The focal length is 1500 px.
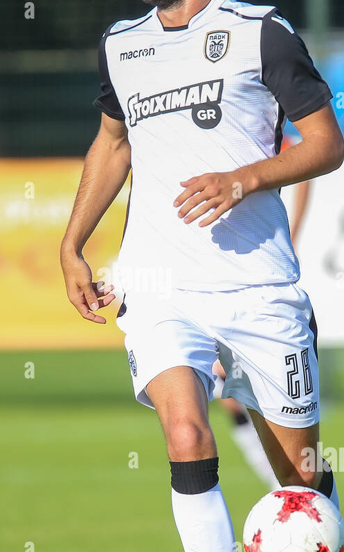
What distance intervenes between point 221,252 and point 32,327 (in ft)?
34.1

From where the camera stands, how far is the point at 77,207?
512 cm

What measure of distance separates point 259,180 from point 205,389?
0.71 metres

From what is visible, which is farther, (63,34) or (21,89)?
(63,34)

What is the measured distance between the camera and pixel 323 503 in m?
4.68

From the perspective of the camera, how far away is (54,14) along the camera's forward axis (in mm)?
31375

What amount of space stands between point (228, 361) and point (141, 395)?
0.99ft

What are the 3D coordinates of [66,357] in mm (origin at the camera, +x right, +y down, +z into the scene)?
(-1898, 1470, 26870)

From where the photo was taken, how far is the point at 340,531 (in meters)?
4.64

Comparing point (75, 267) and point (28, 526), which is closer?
point (75, 267)

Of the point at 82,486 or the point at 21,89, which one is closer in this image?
the point at 82,486

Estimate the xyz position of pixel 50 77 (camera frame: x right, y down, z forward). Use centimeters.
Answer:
(-165, -270, 2043)

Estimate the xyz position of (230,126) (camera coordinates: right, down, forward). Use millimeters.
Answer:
(183, -473, 4762)

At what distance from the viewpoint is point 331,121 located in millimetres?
4668

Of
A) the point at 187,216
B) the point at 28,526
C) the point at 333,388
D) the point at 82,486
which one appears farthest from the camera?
the point at 333,388

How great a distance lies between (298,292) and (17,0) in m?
28.3

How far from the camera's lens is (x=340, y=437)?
12.6m

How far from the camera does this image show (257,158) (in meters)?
4.78

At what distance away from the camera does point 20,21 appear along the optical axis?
33.0m

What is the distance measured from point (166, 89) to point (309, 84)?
470 millimetres

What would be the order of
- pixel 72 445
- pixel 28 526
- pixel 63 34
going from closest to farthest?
pixel 28 526
pixel 72 445
pixel 63 34

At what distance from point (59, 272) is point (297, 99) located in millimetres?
10417

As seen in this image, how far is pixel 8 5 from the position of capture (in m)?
32.4
